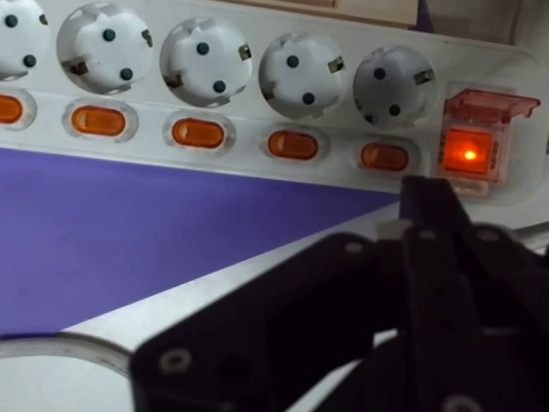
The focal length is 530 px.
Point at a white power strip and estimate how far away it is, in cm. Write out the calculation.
Pixel: (171, 58)
Edge pixels: (191, 168), (213, 1)
Apparent span = √((213 − 191)² + (168 − 1)²) = 168 px
Physical span ≈ 7.3 cm
Depth = focal length × physical span / apparent span = 530 × 7.3 / 168 = 23.0 cm
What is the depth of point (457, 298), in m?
0.10
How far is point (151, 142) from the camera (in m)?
0.23
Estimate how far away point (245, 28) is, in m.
0.23
